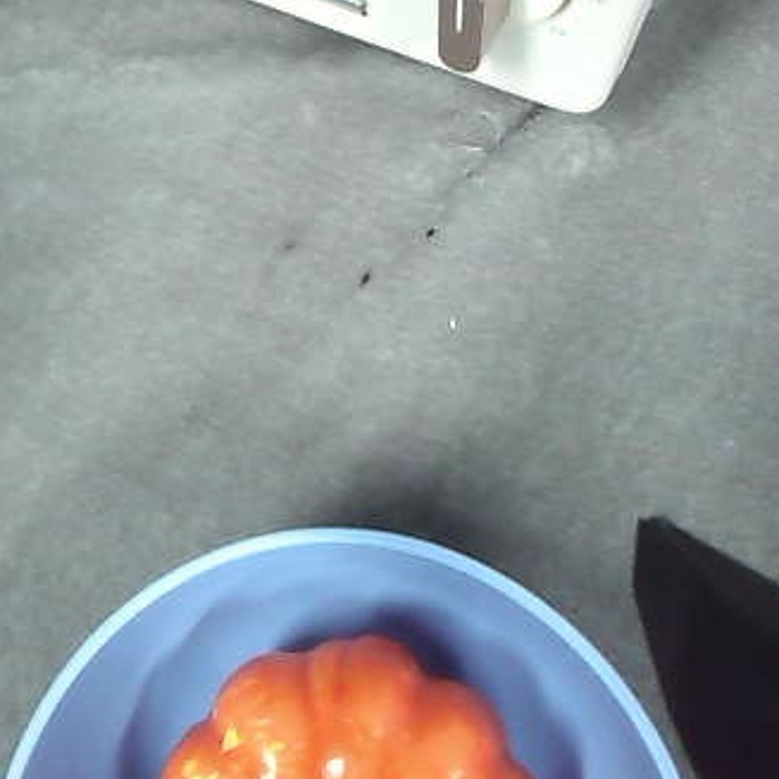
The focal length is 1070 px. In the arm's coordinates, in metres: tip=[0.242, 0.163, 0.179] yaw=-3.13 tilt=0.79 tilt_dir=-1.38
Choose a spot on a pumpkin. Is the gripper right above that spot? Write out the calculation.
Pumpkin: pixel (346, 768)
Where the gripper would land: (345, 645)
Gap right in the image ≈ 0.001 m
Gap up in the image ≈ -0.022 m
Image right, in the arm's axes = (cos(yaw), sin(yaw)) = (cos(-3.13), sin(-3.13)) = (-1.000, -0.012)
Image up, in the arm's axes = (-sin(yaw), cos(yaw)) = (0.012, -1.000)
Move = gap right · image right + gap up · image up = 0.001 · (-1.000, -0.012) + (-0.022) · (0.012, -1.000) = (-0.001, 0.022) m
New position = tip + move = (0.242, 0.163) + (-0.001, 0.022) = (0.241, 0.185) m
Distance to move = √((-0.001)² + 0.022²) = 0.022 m
Lined up (within 0.02 m)? 0.022 ≥ 0.02, so no
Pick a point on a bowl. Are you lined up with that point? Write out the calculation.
Bowl: pixel (477, 601)
Where the gripper would land: (345, 645)
Gap right in the image ≈ 0.027 m
Gap up in the image ≈ 0.010 m
Image right, in the arm's axes = (cos(yaw), sin(yaw)) = (cos(-3.13), sin(-3.13)) = (-1.000, -0.012)
Image up, in the arm's axes = (-sin(yaw), cos(yaw)) = (0.012, -1.000)
Move = gap right · image right + gap up · image up = 0.027 · (-1.000, -0.012) + 0.010 · (0.012, -1.000) = (-0.027, -0.010) m
New position = tip + move = (0.242, 0.163) + (-0.027, -0.010) = (0.215, 0.153) m
Distance to move = √((-0.027)² + (-0.010)²) = 0.029 m
Lined up (within 0.02 m)? 0.029 ≥ 0.02, so no
